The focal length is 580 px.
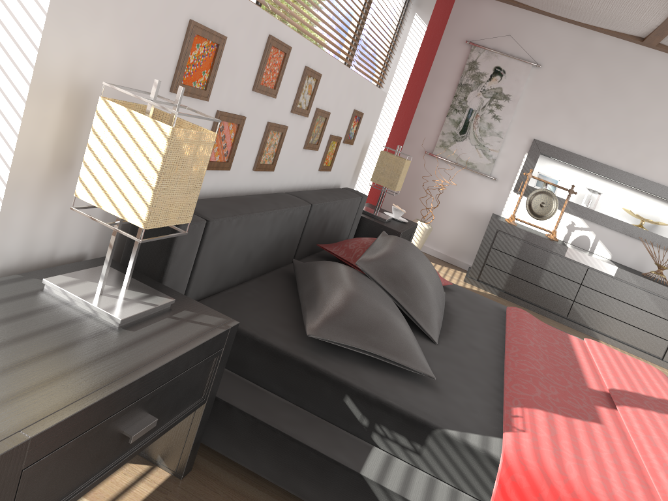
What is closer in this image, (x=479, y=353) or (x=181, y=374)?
(x=181, y=374)

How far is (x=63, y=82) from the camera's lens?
1.20 m

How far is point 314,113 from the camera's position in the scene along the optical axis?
2.67 meters

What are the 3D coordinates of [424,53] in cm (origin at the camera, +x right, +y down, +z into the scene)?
(77, -167, 492)

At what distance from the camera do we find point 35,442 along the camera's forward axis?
822 millimetres

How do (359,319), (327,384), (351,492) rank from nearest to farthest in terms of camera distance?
(351,492) < (327,384) < (359,319)

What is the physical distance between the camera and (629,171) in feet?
16.6

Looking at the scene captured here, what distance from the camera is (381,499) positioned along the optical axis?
55.8 inches

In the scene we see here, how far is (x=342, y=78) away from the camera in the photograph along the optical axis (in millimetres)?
2846

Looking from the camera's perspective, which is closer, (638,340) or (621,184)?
(638,340)

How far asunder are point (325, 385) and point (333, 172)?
1.92 metres

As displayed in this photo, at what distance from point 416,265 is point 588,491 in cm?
110

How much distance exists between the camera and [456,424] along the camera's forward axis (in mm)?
1596

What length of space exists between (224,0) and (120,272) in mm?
820

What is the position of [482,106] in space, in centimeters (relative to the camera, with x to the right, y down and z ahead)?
(137, -133, 533)

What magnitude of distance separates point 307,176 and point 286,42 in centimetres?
91

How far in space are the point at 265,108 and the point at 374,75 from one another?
2.42 metres

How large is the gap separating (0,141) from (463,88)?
4.77 metres

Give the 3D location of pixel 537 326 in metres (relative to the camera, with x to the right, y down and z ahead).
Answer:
(1.01, 0.38, 2.87)

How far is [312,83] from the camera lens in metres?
2.49

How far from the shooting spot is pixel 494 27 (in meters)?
5.24

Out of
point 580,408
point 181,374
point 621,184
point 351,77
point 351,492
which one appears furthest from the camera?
point 621,184

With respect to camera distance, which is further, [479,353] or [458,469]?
[479,353]
